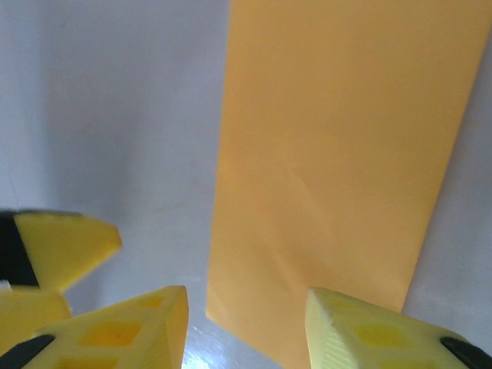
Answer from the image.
Q: After going 4cm forward, am I still short of the strip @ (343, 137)? Return a boolean.
A: True
Q: Sideways move to line up with the strip, please.
A: 4.0cm right
